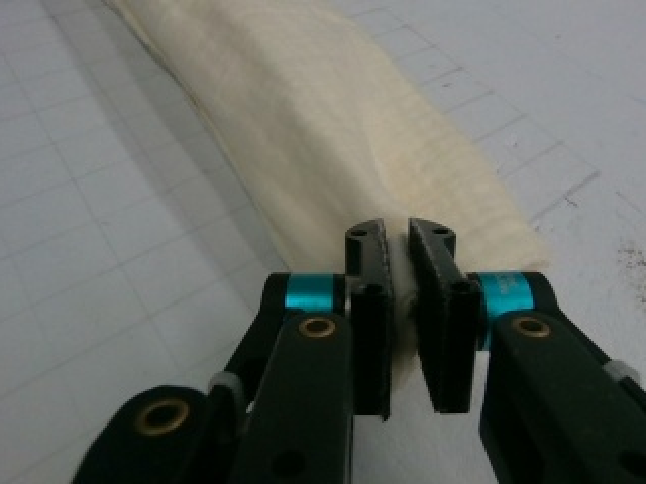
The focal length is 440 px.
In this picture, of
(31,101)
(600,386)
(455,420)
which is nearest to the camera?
(600,386)

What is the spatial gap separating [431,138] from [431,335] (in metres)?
0.087

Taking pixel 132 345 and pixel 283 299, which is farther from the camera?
pixel 132 345

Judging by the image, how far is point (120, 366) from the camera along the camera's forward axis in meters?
0.115

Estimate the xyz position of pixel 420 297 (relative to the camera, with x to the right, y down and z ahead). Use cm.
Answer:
(2.0, 1.1, 8.6)

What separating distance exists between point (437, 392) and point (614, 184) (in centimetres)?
13.7

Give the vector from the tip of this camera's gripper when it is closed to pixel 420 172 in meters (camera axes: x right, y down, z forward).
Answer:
(0.014, -0.028, 0.021)

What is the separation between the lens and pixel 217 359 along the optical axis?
4.60 inches

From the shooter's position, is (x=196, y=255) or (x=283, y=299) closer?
(x=283, y=299)

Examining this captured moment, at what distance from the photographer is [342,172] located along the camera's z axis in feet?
0.376

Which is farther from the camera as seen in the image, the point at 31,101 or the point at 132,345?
the point at 31,101

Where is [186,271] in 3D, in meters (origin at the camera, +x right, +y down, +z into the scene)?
(-0.040, 0.009, 0.131)

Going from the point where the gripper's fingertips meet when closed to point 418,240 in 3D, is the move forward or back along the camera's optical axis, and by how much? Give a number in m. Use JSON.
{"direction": "back", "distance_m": 0.021}

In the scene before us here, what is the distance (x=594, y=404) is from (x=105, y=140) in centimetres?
16.3

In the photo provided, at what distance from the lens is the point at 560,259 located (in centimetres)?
14.3

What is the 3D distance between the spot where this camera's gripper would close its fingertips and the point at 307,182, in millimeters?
32

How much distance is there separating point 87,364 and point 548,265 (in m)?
0.138

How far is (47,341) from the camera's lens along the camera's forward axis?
0.117 m

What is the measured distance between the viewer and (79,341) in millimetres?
118

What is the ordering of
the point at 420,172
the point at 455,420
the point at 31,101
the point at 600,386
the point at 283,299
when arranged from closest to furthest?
the point at 600,386 < the point at 283,299 < the point at 455,420 < the point at 420,172 < the point at 31,101

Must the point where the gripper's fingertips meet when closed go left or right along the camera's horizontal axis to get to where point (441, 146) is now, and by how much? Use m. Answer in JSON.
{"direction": "right", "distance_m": 0.023}

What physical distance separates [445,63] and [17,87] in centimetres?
17.7

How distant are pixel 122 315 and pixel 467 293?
94mm

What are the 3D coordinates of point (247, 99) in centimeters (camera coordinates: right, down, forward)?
(-2.5, -4.8, 15.1)

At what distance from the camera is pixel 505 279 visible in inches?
3.12

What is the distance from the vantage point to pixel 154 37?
181mm

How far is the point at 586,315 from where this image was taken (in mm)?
131
